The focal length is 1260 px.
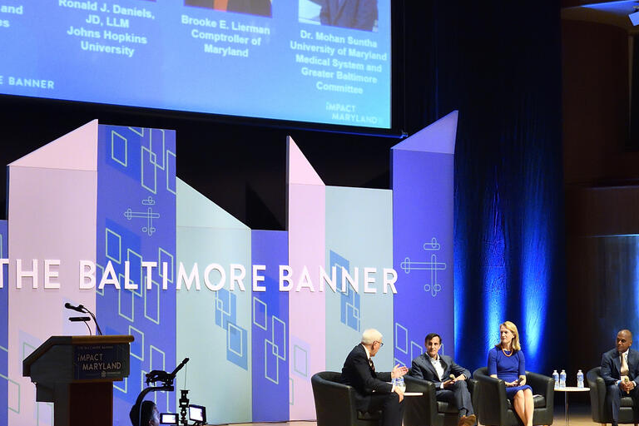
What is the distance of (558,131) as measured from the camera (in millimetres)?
13797

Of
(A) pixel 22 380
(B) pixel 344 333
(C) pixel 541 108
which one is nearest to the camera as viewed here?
(A) pixel 22 380

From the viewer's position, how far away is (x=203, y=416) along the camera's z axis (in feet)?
30.2

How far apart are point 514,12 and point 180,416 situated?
21.0 feet

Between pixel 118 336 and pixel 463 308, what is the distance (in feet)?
20.2

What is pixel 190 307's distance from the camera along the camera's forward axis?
10737 mm

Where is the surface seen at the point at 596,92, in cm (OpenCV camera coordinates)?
(318, -138, 1436)

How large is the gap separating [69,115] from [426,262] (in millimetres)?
3818

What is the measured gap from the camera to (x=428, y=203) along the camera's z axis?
1228cm

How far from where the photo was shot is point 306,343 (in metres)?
11.3

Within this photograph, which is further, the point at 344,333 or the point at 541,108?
the point at 541,108

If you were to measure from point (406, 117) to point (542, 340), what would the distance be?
2.88 meters

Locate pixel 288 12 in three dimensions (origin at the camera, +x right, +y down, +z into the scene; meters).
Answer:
(-0.28, -1.78, 11.22)

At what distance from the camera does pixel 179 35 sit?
10557mm

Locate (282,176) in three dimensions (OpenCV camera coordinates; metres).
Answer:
(-0.34, -0.33, 11.62)

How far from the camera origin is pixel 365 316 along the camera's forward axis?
11714 mm

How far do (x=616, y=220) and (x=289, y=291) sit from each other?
429 cm

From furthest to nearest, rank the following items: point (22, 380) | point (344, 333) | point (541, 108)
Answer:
point (541, 108)
point (344, 333)
point (22, 380)

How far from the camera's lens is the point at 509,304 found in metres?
13.1

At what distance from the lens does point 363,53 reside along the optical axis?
11760mm

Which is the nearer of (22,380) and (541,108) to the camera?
(22,380)

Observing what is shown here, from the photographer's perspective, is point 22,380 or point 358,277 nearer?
point 22,380

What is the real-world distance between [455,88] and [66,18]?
14.8ft
